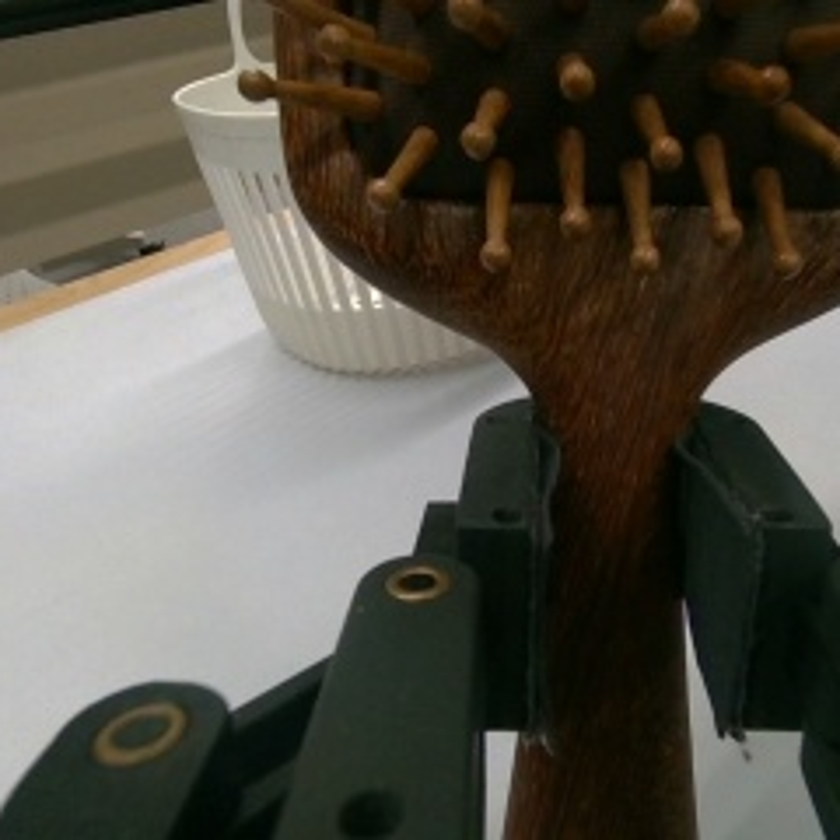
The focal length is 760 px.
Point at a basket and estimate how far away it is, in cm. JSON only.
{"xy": [337, 323], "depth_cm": 28.5}
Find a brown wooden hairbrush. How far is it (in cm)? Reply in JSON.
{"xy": [621, 180], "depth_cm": 8.3}
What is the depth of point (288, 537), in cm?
23.1
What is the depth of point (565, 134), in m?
0.081
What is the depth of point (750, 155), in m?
0.083
